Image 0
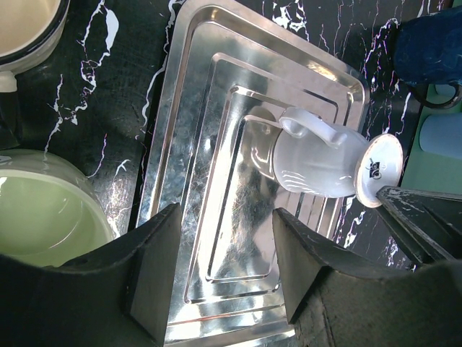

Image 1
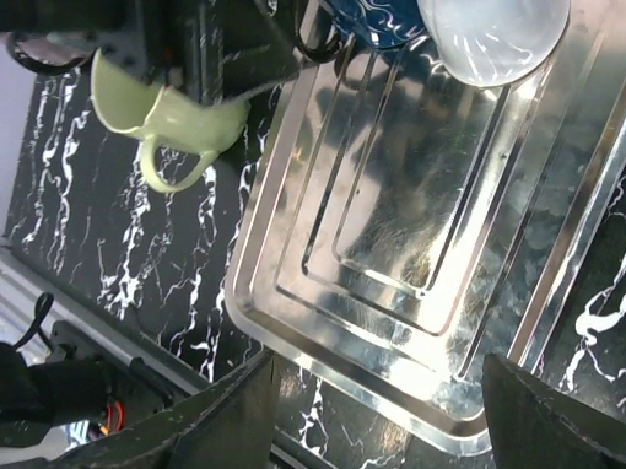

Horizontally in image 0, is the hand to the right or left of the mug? left
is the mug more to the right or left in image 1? left
